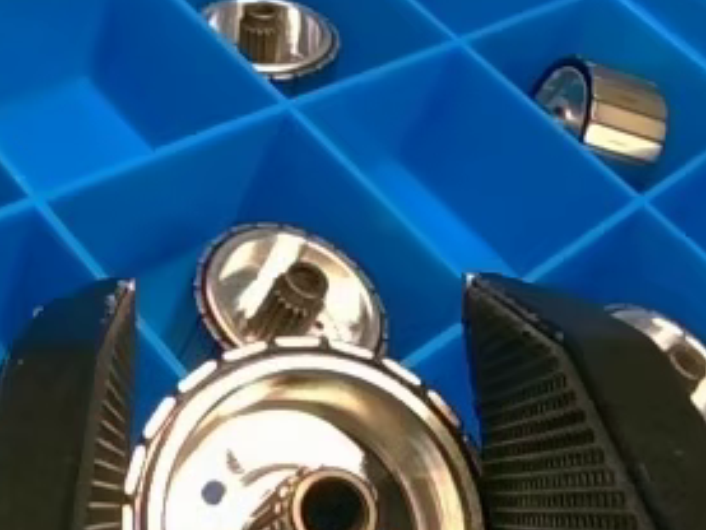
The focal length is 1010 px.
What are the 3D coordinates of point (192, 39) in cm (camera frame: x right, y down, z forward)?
(-3.2, -4.5, 19.9)

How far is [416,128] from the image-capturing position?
23.5 centimetres

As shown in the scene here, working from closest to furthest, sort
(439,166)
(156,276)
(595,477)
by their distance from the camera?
(595,477) → (156,276) → (439,166)

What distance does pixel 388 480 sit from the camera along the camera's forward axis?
0.10 meters

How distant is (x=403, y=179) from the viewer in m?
0.24

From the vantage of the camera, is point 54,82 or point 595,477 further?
point 54,82

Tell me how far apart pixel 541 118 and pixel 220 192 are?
0.234 ft

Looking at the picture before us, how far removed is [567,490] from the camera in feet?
0.26

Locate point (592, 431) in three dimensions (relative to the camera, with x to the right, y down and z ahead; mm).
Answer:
(17, 12, 77)

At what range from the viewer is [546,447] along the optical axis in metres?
0.09

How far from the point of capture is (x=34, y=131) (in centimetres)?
20.5

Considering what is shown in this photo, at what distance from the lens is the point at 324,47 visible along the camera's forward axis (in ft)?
0.73

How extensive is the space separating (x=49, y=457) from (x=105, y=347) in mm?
17

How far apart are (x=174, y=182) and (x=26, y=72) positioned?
0.169 feet

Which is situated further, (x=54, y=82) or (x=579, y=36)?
(x=579, y=36)

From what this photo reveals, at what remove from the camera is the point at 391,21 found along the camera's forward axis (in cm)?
23.3

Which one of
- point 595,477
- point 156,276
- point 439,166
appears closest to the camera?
point 595,477

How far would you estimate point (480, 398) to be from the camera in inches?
4.01

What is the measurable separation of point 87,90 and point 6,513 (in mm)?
168

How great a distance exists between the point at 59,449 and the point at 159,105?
0.15 m

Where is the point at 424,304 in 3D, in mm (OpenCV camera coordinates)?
(12, 7, 186)

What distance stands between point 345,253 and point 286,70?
5.1 cm

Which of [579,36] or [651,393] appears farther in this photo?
[579,36]
